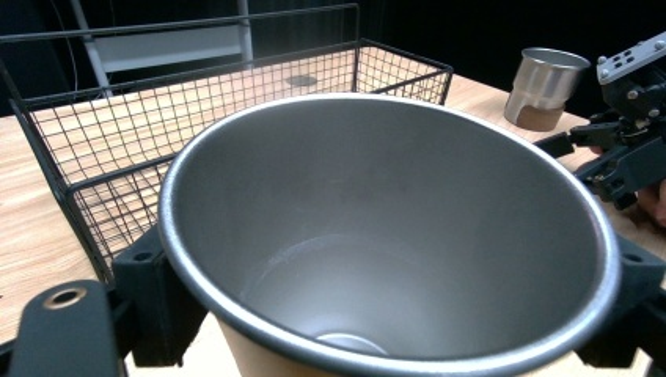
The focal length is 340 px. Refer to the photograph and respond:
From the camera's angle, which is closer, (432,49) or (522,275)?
(522,275)

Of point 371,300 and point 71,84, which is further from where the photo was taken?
point 71,84

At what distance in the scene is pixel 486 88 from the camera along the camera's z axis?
0.56m

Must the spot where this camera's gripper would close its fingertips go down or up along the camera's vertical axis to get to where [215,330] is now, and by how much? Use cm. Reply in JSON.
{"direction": "down", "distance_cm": 7.7}

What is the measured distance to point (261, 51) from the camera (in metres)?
2.23

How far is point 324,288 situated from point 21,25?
1595mm

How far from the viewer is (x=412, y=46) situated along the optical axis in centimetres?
147.1

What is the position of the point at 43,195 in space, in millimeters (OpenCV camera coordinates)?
(-244, 6, 285)

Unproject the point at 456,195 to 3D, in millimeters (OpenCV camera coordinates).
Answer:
(36, 2, 101)

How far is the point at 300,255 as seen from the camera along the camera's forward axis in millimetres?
122

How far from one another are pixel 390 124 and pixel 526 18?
1197 mm

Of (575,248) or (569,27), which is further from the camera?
(569,27)

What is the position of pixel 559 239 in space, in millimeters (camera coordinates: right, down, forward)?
(48, 11, 72)

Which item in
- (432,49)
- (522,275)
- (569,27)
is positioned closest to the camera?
(522,275)

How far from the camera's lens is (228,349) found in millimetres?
193

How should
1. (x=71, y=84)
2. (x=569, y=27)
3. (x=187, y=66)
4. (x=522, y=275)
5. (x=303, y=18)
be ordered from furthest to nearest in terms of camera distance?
(x=303, y=18)
(x=187, y=66)
(x=71, y=84)
(x=569, y=27)
(x=522, y=275)

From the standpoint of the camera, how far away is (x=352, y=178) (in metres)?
0.11

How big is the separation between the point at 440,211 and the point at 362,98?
0.04 meters

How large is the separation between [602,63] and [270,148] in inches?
12.77

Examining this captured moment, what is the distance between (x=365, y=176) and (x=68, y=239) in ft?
0.82

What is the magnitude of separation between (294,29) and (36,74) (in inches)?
58.06

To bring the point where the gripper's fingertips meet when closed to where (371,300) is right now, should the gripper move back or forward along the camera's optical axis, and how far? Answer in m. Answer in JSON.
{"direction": "forward", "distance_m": 0.020}

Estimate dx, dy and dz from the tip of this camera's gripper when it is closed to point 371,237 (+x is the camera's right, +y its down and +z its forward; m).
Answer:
(0.005, 0.011, 0.013)

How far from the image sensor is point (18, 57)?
1220mm

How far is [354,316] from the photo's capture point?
0.453ft

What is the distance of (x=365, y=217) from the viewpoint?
0.402ft

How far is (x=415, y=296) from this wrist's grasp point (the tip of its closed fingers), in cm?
3.8
